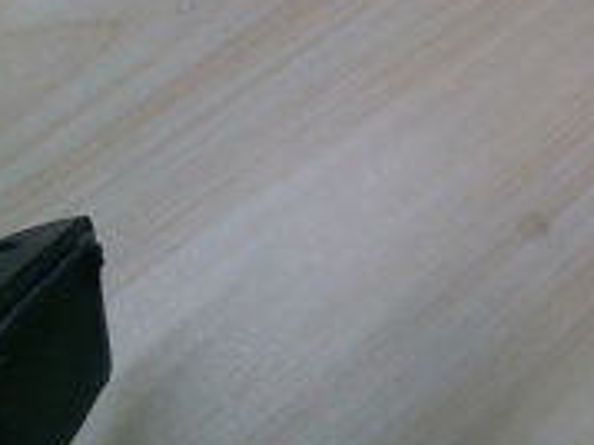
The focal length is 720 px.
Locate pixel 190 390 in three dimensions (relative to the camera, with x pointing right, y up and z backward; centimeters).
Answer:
(-1.7, -2.8, -12.3)

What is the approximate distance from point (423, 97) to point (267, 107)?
1.29 inches

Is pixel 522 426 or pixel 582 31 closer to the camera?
pixel 522 426

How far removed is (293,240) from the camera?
135mm

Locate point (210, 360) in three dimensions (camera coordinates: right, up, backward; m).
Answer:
(-0.014, -0.023, -0.126)

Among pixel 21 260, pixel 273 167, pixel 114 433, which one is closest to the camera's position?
pixel 21 260

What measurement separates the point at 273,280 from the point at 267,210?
0.045ft

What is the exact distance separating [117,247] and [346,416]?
50 millimetres

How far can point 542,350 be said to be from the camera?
0.13m

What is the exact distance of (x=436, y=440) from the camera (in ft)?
0.40

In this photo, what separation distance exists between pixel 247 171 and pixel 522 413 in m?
0.07

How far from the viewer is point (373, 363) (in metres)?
0.13

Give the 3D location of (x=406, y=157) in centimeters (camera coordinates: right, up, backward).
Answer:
(2.2, 1.3, -14.4)

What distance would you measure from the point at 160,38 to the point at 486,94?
0.227 feet

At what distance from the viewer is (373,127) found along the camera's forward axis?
0.479ft

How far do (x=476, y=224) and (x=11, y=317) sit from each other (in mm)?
91

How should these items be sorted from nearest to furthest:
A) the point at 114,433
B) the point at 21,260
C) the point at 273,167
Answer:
1. the point at 21,260
2. the point at 114,433
3. the point at 273,167

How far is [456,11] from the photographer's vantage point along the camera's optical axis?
0.16 m

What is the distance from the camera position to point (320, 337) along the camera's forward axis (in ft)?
0.42

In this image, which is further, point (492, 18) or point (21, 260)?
point (492, 18)

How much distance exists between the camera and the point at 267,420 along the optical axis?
12.2cm

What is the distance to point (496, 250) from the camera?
0.14 meters

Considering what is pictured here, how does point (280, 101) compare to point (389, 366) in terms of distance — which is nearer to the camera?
point (389, 366)
